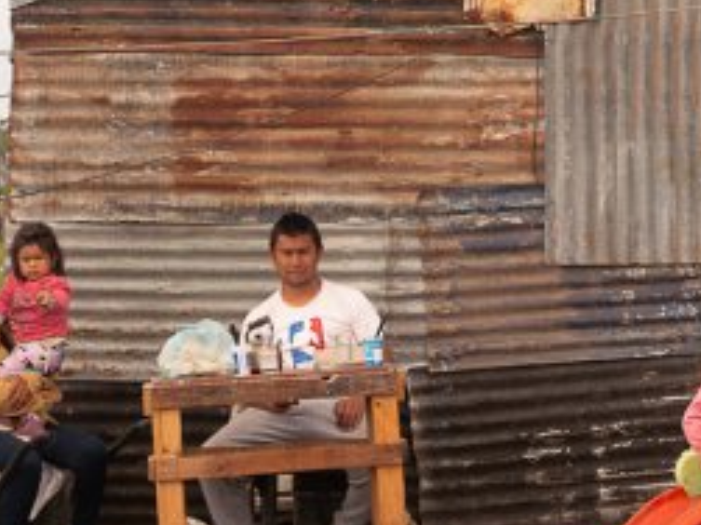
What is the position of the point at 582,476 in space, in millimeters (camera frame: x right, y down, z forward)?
(1028, 947, 9382)

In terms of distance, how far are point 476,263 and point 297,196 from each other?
85cm

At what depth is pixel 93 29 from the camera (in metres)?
9.44

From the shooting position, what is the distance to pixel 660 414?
9386 mm

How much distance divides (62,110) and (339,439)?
208 centimetres

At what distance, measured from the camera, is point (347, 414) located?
8.58 meters

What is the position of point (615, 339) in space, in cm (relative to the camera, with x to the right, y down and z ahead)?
(118, 34, 937)

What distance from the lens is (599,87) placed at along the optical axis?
30.8 feet

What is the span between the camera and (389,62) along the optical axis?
9381 millimetres

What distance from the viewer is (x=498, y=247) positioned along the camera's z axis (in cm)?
937

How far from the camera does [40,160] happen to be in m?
9.51

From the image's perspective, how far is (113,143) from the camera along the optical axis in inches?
373

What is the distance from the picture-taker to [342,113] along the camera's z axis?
9.40 metres

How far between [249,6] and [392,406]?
7.02 ft

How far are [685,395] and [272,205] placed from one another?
6.63 ft

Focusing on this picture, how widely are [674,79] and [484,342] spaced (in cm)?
145

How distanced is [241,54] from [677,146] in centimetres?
199

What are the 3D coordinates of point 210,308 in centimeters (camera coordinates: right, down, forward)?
(-62, 20, 945)
